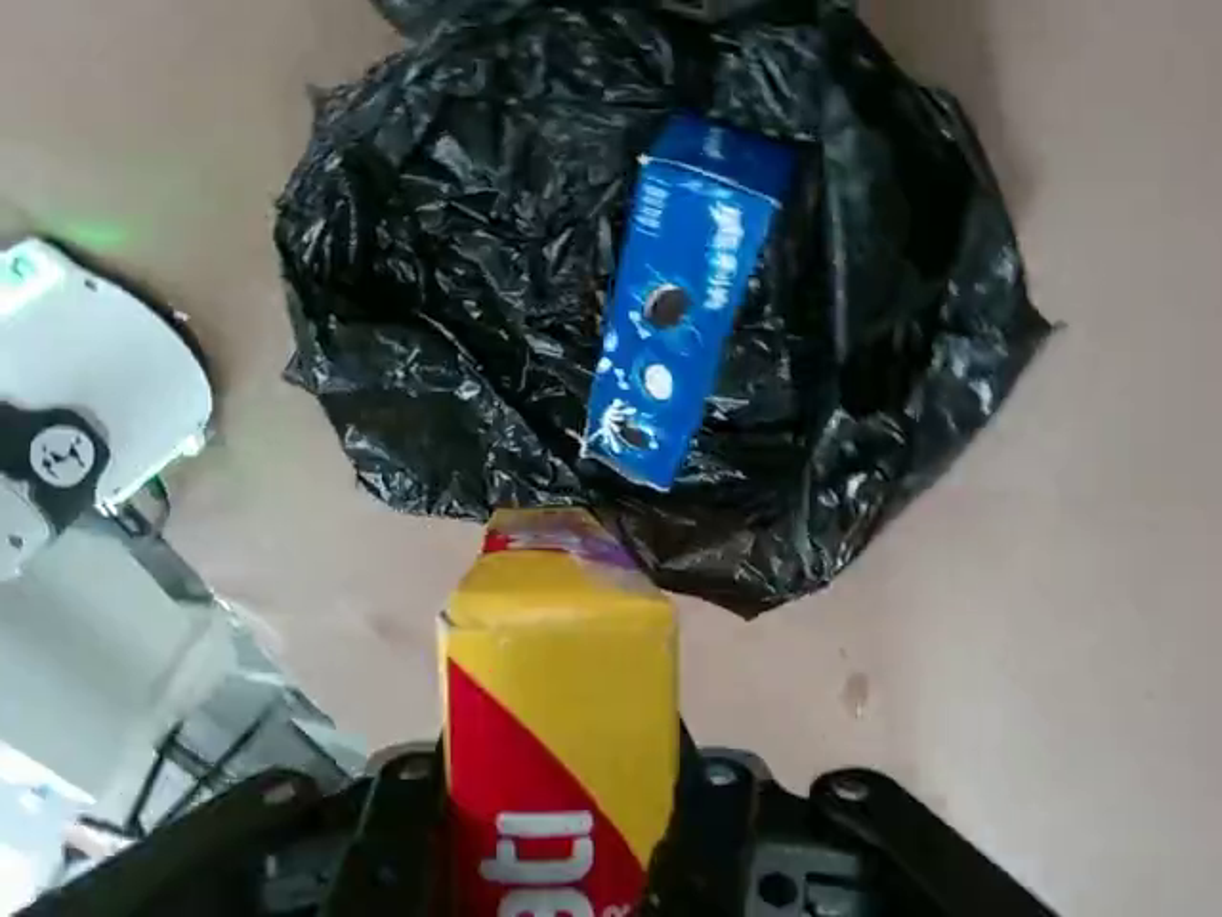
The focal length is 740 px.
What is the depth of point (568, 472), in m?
0.47
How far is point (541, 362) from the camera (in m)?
0.43
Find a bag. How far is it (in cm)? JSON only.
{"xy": [455, 199], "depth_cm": 37.5}
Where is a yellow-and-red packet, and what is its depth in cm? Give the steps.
Position in the image: (558, 635)
Endpoints: (446, 717), (677, 709)
Span in the image = sqrt((677 - 446)^2 + (717 - 709)^2) = 231 px
Real span: about 3.1 cm
Distance from the camera = focal length * real span / span in the image = 740 * 3.1 / 231 = 9.9 cm
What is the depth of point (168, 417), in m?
0.54
